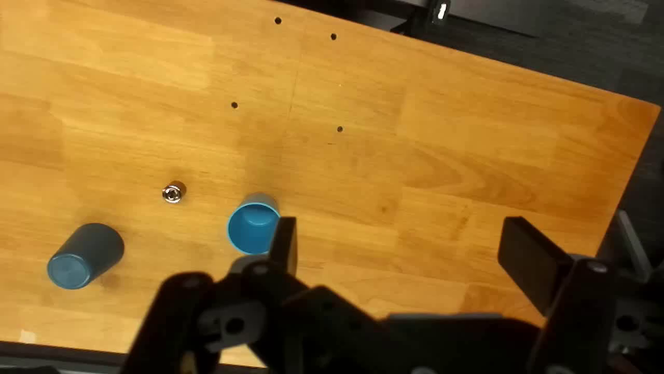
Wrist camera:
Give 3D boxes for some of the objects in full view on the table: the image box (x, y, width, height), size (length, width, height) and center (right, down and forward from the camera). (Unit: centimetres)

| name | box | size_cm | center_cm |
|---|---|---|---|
| dark gray cup | [47, 223, 77, 66] | [6.8, 6.4, 8.6] | [-35.4, 9.5, 55.8] |

